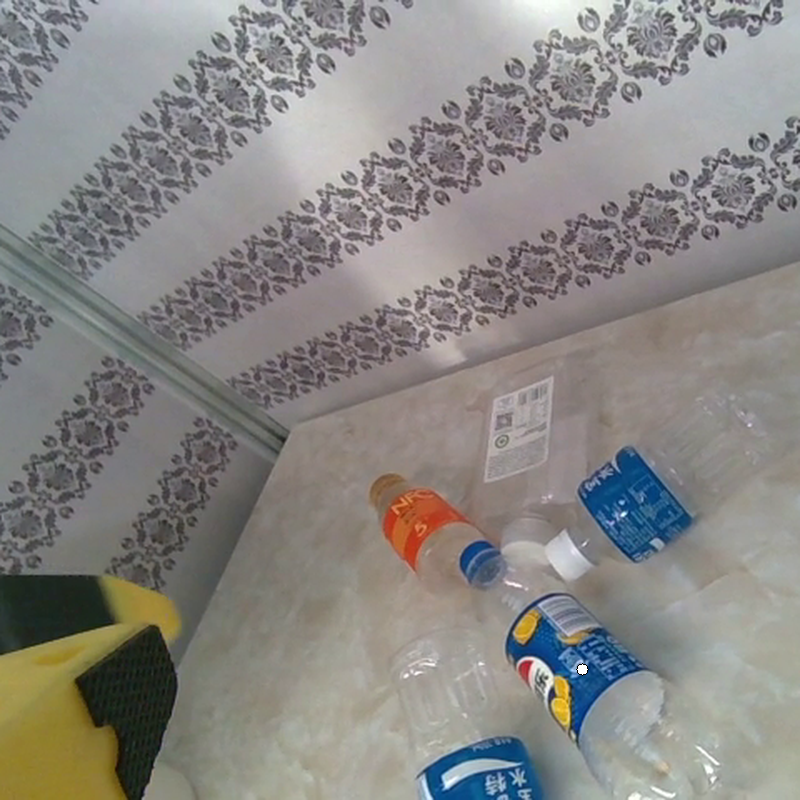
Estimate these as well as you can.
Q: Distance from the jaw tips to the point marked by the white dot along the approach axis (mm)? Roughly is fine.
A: 183 mm
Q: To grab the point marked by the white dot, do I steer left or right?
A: Right
